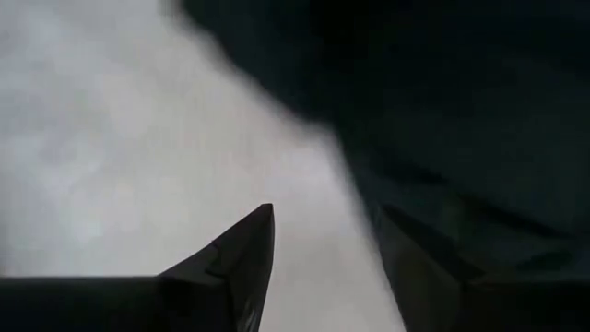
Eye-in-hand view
Query: Estimate how far from the lens the surface at (143, 225) is. Tell me briefly.
Result: Around 10.0 in.
Query: Could you tell me how far apart the surface at (87, 142) and the surface at (437, 149) really are? Answer in a sentence.
Result: I get 12.3 in.
Query: Does the surface at (310, 195) lie beyond 4 in of the camera?
Result: Yes
Query: closest to cam between the surface at (437, 149) and the surface at (430, 244)? Tell me briefly.
Result: Going with the surface at (430, 244).
Query: I want to know how far the surface at (389, 181) is from the surface at (310, 195). Answer in a sentence.
Result: It's about 2.4 in.
Query: Which object has the greater depth, the surface at (87, 142) or the surface at (389, 181)? Answer in a sentence.
Result: The surface at (87, 142) is more distant.
Query: What distance separates the surface at (206, 127) from the surface at (430, 244)? Tell me briefly.
Result: 8.8 in or so.
Query: Is the surface at (206, 127) out past 19 in from the camera?
Result: No
